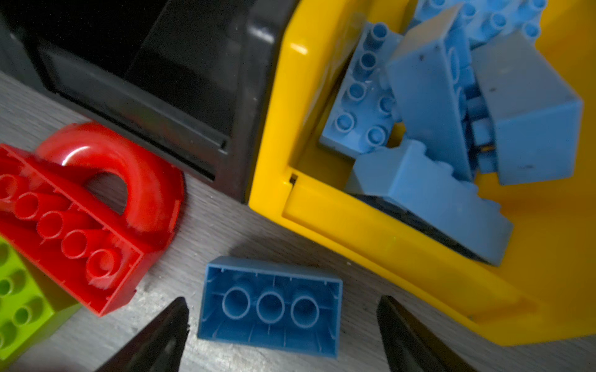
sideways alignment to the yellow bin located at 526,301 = Right: 85 millimetres.
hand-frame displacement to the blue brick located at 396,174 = Right: 40 millimetres / up: 58 millimetres / forward: 6 millimetres.
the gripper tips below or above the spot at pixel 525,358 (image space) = Above.
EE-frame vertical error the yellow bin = Up: 21 millimetres.
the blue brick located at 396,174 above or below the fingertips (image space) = Above.
